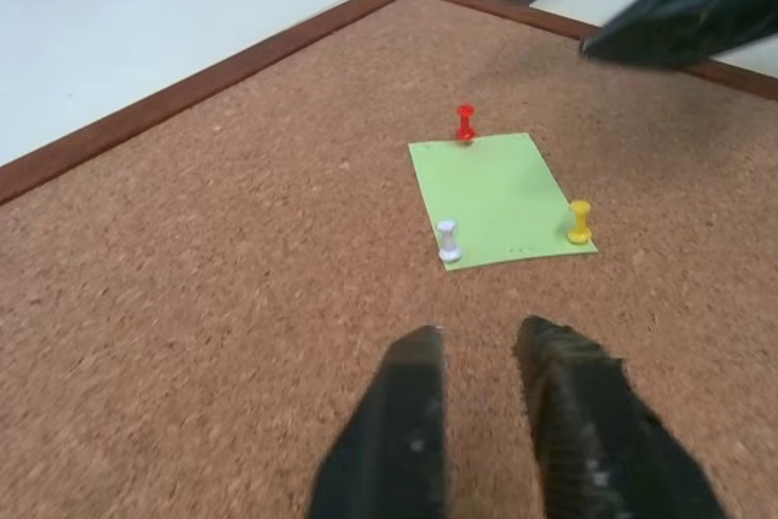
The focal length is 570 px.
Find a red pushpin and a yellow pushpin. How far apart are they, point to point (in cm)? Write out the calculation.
Red pushpin: at (466, 122), depth ≈ 22.4 cm
Yellow pushpin: at (582, 219), depth ≈ 18.6 cm
Gap in the image plane ≈ 5.6 cm
Depth gap = 22.4 − 18.6 = 3.8 cm
Total distance = √(gap in the image plane² + depth gap²) = √(5.6² + 3.8²) = 6.8 cm
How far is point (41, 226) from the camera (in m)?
0.187
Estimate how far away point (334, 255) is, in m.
0.182
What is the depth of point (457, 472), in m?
0.135
